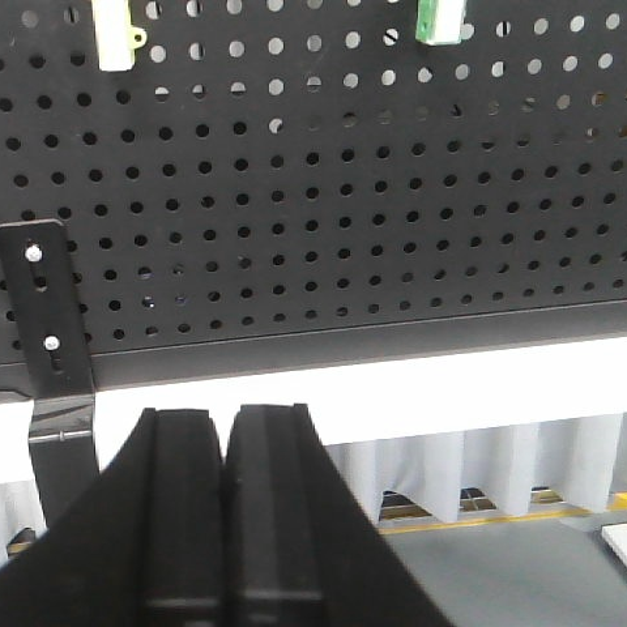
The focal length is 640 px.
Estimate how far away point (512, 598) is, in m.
1.171
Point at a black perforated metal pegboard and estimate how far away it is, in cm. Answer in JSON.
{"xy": [297, 169], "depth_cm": 28.9}
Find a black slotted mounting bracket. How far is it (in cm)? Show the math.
Location: (38, 281)
Endpoints: (30, 373), (89, 363)
Apparent span = √((89 - 30)² + (373 - 363)²) = 60 px
True span ≈ 2.9 cm
Depth = focal length · true span / apparent span = 640 · 2.9 / 60 = 30.9 cm
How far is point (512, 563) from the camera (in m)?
1.240
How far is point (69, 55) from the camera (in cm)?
25.9
